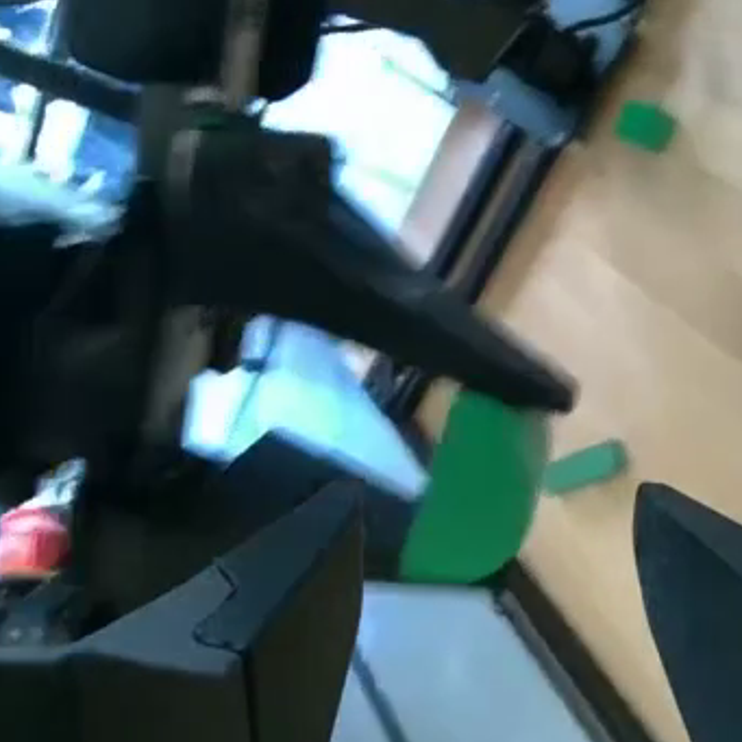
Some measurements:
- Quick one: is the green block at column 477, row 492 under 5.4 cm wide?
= yes
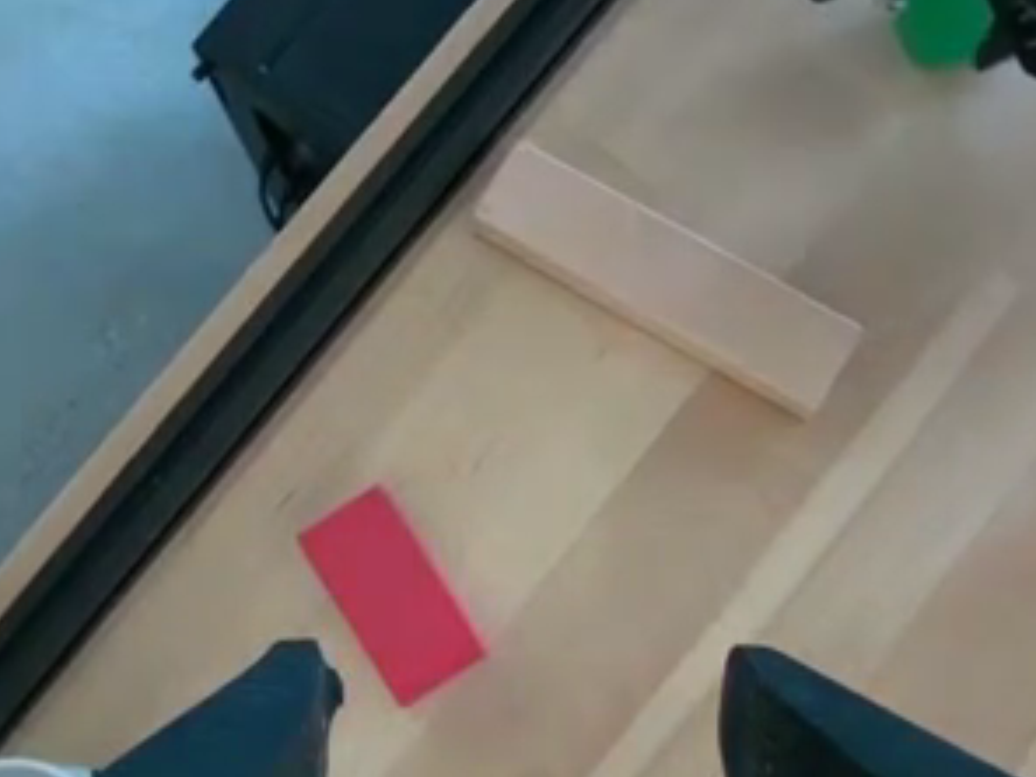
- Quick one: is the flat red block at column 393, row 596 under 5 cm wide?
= yes
